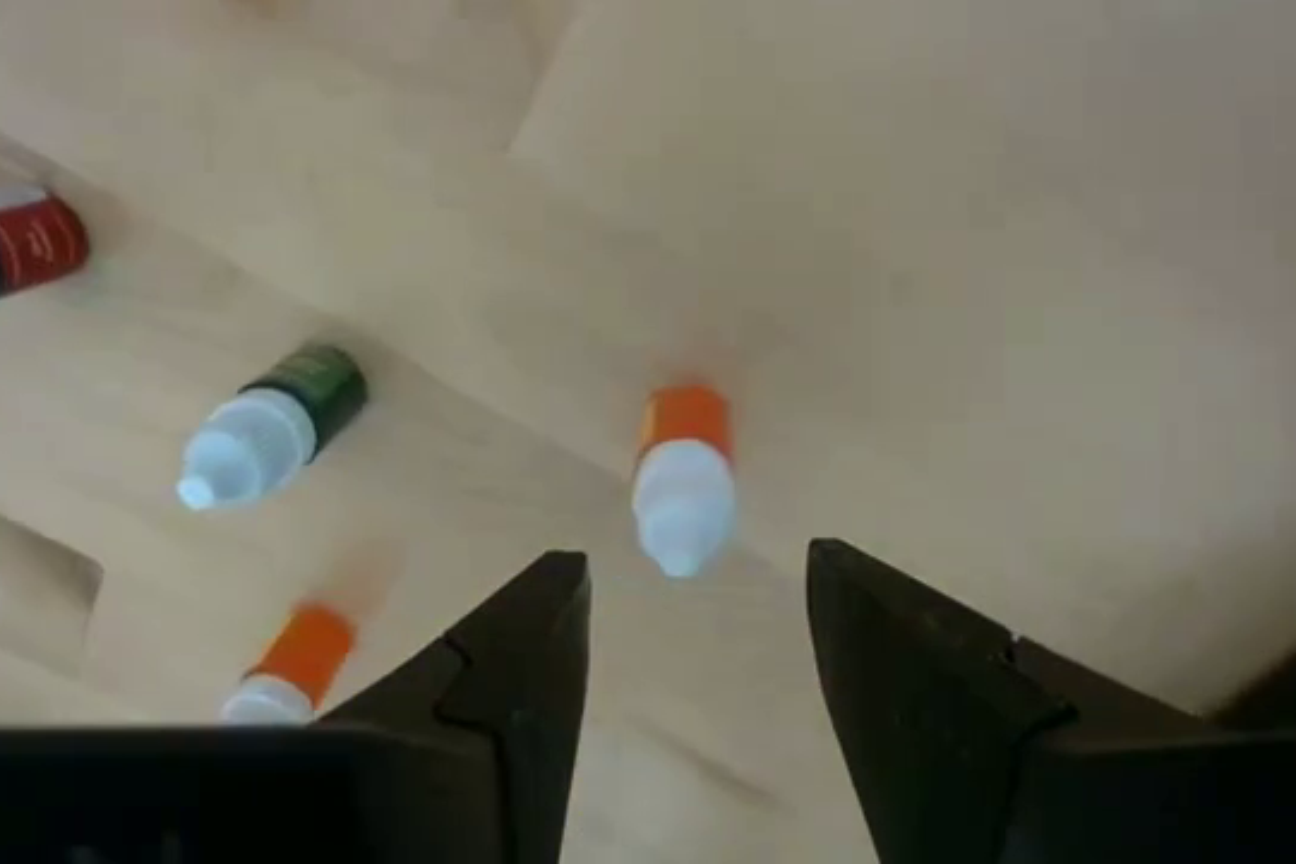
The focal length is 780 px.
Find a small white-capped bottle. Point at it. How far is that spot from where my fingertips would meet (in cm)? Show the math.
Where the fingertips would meet: pixel (701, 568), depth ≈ 10.9 cm
Small white-capped bottle: pixel (267, 433), depth ≈ 13.5 cm
Ahead = object depth - fingertip depth = 13.5 - 10.9 = 2.6 cm
Right of the fingertips ≈ -7.3 cm
Down from the fingertips ≈ -1.9 cm
Straight-line distance = √(ahead² + right² + down²) = √(2.6² + (-7.3)² + (-1.9)²) = 8.0 cm
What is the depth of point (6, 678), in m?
0.225
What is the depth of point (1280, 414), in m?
0.145
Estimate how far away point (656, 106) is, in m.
0.136
